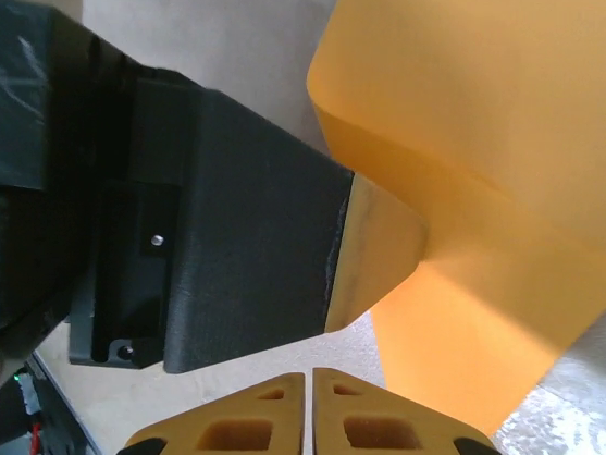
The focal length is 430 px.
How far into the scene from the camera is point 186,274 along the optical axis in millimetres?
83

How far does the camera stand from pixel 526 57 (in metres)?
0.097

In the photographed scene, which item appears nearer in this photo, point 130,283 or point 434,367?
point 130,283

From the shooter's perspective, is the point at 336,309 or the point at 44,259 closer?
the point at 44,259

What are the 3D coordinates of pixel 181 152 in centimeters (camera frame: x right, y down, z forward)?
(-2.4, -1.5, 8.4)

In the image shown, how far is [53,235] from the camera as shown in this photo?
0.227 feet

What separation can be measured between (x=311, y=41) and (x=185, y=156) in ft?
0.244

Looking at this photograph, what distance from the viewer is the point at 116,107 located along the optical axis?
0.260 feet

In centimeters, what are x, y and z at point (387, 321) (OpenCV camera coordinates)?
(2.6, 2.9, 13.2)

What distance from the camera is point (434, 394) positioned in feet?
0.409

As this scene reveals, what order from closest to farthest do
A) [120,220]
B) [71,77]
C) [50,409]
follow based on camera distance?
[71,77]
[120,220]
[50,409]

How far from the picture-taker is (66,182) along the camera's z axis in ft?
0.220

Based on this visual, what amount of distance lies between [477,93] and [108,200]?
8.8cm

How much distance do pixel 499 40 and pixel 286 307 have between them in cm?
7.9

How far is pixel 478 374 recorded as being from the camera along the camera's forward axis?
115 mm

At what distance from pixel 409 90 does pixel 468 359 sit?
0.075 meters

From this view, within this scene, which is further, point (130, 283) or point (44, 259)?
point (130, 283)

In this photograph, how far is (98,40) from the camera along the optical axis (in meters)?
0.068

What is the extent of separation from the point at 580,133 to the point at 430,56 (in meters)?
0.041

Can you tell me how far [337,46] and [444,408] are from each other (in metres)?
0.112

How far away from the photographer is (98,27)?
228 mm

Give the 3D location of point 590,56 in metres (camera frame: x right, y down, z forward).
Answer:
(0.060, -0.036, 0.089)

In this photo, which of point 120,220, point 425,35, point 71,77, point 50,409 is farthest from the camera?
point 50,409
